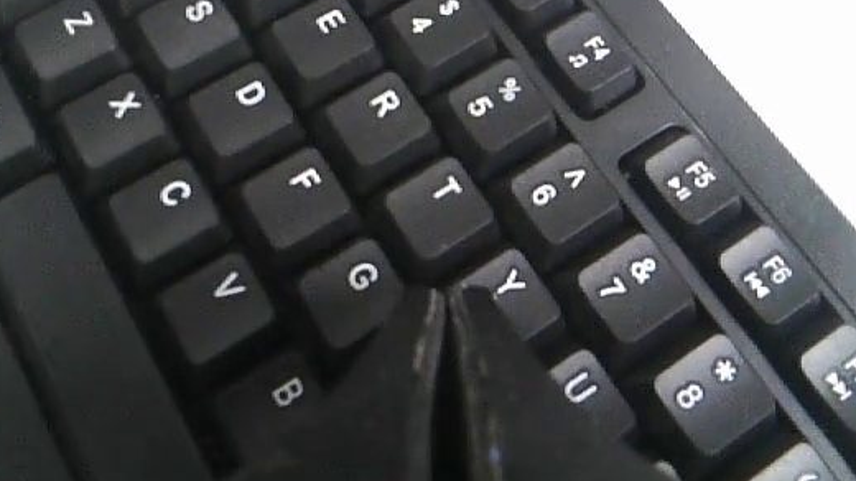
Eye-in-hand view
Is the gripper going to be short of the keyboard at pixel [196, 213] even after moving 0.032 m in the direction it points? Return a boolean.
False
left or right to line up w/ the keyboard?
Left.
Would the jaws have to travel up or down in the wrist-cam image to be aimed directly at the keyboard?
Up.
